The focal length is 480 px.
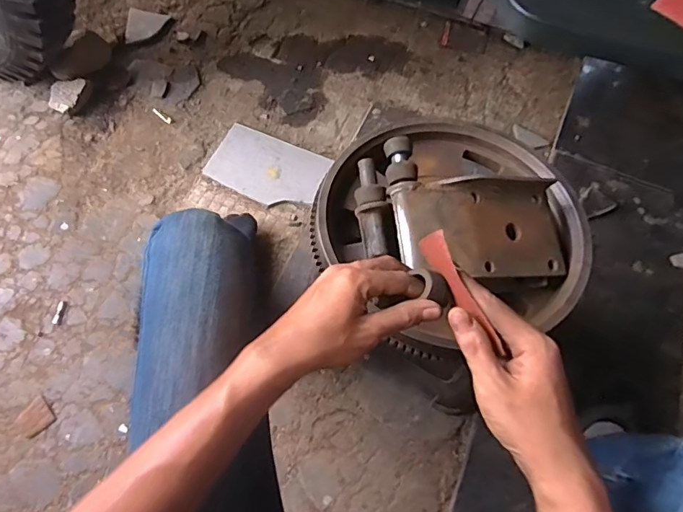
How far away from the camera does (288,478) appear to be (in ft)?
2.530

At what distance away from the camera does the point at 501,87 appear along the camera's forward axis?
4.047ft

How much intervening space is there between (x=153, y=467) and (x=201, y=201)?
0.750 metres

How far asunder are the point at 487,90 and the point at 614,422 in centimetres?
77.2

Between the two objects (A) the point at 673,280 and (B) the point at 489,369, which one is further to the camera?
(A) the point at 673,280

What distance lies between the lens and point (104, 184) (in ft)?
3.295

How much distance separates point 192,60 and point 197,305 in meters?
1.017

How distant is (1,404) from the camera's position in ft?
2.534

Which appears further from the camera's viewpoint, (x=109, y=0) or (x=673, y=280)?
(x=109, y=0)

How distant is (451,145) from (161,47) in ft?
3.009

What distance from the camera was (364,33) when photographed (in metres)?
1.283

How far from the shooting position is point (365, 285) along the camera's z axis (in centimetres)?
36.7

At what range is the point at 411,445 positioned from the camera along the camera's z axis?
2.713 feet

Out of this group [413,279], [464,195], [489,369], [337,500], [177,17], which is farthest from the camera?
[177,17]

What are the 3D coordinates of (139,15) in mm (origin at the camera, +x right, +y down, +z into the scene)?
(-566, -676, 1275)

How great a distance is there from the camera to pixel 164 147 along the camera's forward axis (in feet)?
3.459

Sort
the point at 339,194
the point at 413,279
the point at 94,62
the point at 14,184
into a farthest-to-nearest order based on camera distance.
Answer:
the point at 94,62, the point at 14,184, the point at 339,194, the point at 413,279

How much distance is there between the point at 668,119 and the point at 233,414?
1.281 metres

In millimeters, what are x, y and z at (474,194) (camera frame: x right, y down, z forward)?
(144, -69, 566)

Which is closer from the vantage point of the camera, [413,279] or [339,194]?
[413,279]

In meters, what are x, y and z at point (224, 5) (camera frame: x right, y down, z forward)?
(-0.327, -0.700, 1.301)

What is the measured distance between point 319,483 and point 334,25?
43.24 inches

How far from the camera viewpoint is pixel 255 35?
1255 mm
